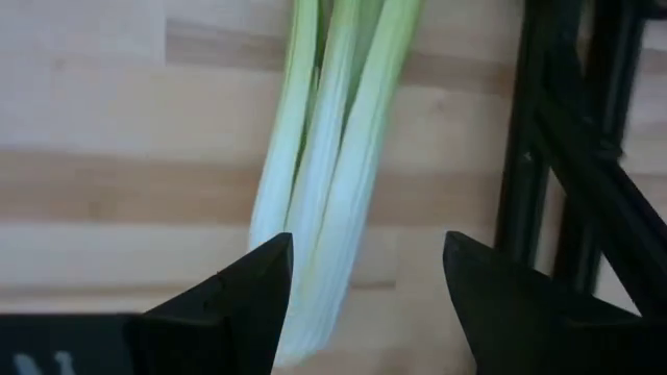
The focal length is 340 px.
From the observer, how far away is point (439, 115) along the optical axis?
20.9 cm

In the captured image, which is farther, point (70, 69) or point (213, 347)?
point (70, 69)

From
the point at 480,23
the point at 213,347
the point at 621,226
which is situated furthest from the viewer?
the point at 480,23

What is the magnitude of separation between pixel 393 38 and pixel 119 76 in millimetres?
143

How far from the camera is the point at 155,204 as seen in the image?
18.7 centimetres

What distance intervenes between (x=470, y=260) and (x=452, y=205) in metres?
0.139

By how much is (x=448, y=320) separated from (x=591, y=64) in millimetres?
187

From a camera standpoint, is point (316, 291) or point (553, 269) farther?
point (553, 269)

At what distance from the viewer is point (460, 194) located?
21.8 cm

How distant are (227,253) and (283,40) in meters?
0.125

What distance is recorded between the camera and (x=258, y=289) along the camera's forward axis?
0.072 meters

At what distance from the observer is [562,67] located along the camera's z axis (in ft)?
0.641

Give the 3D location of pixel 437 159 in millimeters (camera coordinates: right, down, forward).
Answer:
(64, -18, 212)

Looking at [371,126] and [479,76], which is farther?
[479,76]

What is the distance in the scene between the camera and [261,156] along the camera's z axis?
0.193m

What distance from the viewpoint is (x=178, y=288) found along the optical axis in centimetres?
19.5

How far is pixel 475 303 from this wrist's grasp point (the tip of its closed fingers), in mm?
36

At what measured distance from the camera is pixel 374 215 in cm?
21.0

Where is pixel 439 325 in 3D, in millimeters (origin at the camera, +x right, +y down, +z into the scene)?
(70, 93, 229)

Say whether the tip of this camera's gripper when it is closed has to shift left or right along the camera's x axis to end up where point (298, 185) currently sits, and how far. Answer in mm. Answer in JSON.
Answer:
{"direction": "left", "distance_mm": 29}

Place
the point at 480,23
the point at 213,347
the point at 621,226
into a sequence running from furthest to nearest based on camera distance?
the point at 480,23, the point at 621,226, the point at 213,347

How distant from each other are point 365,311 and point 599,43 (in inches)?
8.69

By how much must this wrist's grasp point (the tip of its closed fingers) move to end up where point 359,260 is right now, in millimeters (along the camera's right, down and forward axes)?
(4, 26, 103)

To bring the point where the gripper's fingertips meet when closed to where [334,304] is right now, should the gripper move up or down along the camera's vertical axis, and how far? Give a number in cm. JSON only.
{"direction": "down", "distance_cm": 4.1}

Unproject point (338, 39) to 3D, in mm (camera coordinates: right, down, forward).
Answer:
(1, -74, 166)

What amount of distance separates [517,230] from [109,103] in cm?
24.4

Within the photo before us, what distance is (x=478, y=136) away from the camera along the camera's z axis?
215mm
